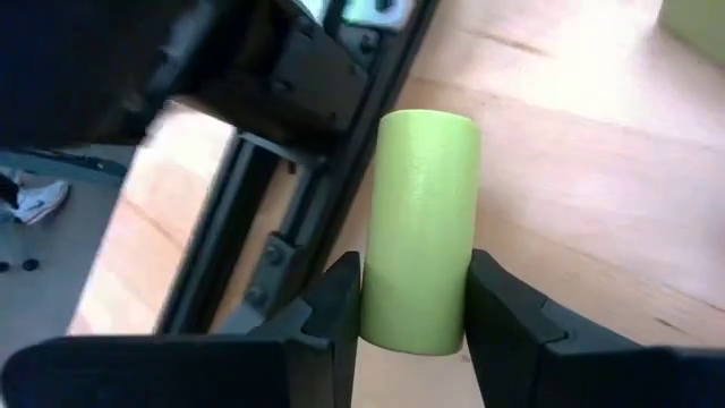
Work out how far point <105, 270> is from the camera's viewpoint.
11.3 inches

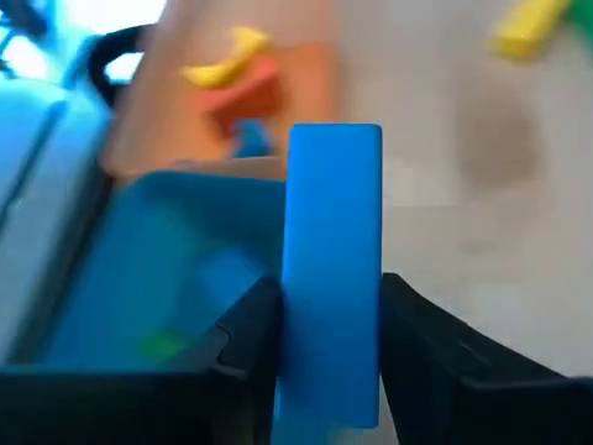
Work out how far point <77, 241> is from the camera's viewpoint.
10.5 inches

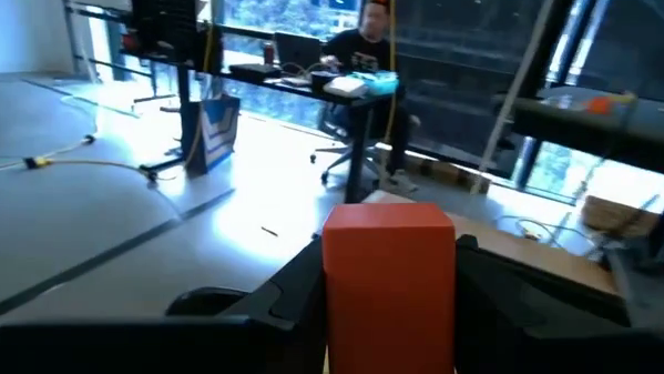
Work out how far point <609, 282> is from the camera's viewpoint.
15.9 inches

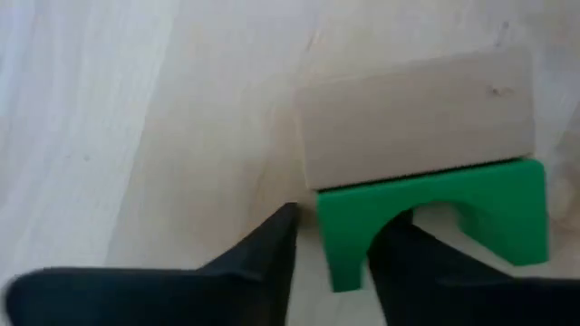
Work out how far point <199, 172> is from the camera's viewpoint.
4.2 inches

